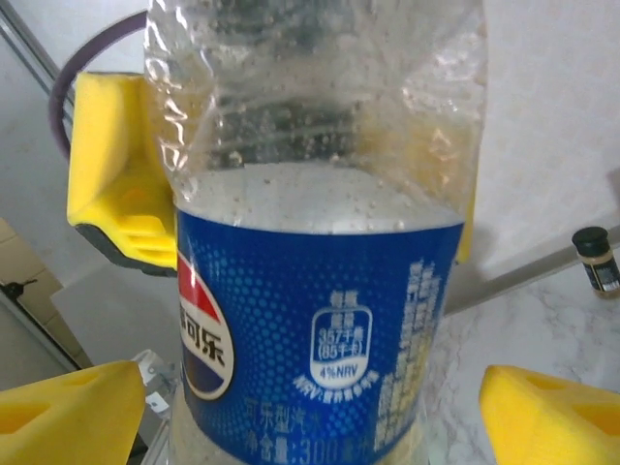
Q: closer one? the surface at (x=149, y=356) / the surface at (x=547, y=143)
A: the surface at (x=149, y=356)
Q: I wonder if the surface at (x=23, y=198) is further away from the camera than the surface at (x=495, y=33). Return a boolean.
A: true
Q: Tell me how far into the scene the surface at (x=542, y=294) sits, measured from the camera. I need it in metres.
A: approximately 0.616 metres
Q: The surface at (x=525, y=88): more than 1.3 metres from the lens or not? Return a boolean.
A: false
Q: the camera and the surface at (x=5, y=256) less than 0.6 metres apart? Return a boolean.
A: false
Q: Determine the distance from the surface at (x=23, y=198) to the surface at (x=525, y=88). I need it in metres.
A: approximately 0.916 metres
